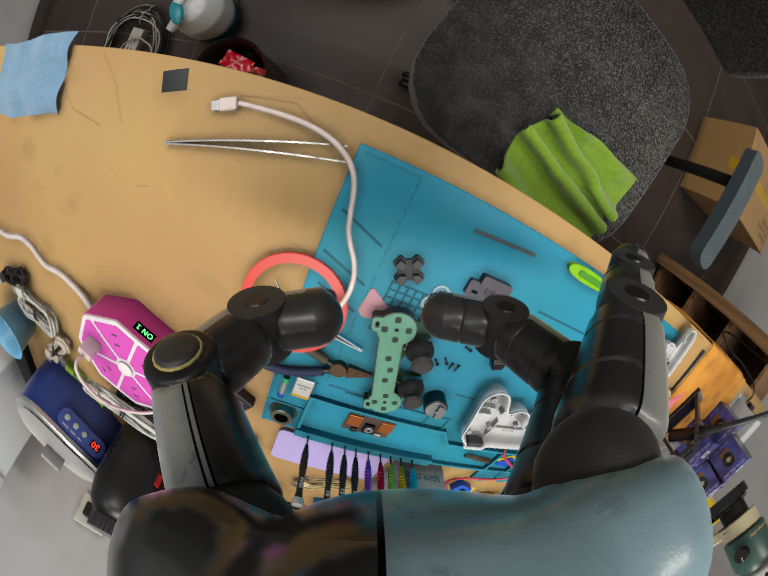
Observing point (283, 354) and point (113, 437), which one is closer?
point (283, 354)

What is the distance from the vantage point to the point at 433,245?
23.1 cm

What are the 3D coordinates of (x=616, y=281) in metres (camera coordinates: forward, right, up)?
(0.085, 0.075, 0.002)

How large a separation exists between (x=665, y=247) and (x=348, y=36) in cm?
148.0

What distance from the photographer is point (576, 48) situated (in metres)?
0.36

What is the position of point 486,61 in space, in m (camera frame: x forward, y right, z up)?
(0.386, 0.154, 0.341)

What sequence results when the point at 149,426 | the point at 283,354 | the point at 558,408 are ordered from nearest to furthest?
the point at 558,408 < the point at 283,354 < the point at 149,426

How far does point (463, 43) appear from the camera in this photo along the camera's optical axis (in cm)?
37.3

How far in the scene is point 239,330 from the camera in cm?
10.9

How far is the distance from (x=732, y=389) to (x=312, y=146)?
36.35 inches

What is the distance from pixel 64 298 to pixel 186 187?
0.826ft

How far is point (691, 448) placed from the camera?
31.8 cm

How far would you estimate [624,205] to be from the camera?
49.2cm

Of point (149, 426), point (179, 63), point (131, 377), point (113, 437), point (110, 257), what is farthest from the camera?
point (113, 437)

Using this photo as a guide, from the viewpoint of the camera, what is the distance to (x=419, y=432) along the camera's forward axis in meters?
0.34

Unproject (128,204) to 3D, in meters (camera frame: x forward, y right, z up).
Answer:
(0.207, -0.217, 0.071)

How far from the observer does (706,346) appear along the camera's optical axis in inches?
12.25

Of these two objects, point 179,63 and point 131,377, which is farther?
point 131,377

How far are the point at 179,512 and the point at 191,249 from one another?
24.5 cm

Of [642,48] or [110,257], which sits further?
[642,48]

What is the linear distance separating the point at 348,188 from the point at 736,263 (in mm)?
2146

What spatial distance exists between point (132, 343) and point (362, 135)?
266 mm

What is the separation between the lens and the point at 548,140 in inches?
17.30
